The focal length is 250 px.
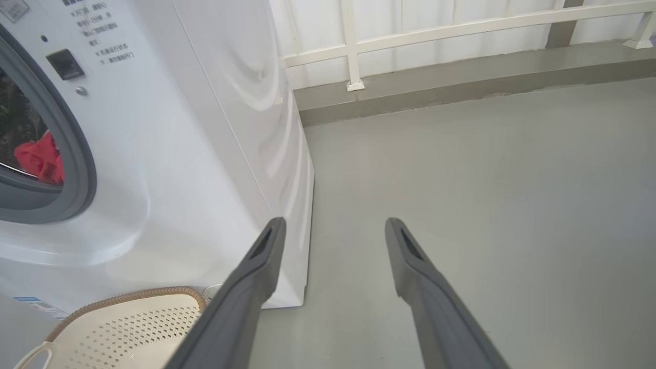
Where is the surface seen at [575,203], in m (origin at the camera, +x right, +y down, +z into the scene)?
(0.510, 0.037, 0.498)

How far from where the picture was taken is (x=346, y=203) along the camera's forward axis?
2.055ft

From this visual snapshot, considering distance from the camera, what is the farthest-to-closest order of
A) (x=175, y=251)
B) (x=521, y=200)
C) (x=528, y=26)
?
(x=528, y=26) → (x=521, y=200) → (x=175, y=251)

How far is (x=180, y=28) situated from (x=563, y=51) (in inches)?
50.59

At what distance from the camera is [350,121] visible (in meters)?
0.92

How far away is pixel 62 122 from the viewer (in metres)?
0.22

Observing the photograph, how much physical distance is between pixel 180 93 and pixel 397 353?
1.427ft

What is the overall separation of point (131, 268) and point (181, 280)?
0.228 feet

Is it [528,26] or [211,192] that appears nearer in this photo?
[211,192]

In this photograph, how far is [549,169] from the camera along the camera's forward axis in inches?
22.70

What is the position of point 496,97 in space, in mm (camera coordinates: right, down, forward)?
(583, -300, 846)

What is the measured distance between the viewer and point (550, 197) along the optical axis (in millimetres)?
521

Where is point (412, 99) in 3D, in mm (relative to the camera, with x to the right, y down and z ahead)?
(303, -302, 884)

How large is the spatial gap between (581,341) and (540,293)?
7.6cm

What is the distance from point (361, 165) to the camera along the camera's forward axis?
28.43 inches

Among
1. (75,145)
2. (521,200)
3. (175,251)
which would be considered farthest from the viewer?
(521,200)

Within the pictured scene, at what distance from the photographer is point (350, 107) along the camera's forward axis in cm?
90.4

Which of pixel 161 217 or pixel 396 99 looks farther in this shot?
pixel 396 99

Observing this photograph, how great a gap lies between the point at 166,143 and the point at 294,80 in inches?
34.34

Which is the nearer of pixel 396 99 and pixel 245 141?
pixel 245 141

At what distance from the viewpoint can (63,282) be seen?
0.39 meters

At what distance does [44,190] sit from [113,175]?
19.0cm

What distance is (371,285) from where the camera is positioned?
1.514 feet
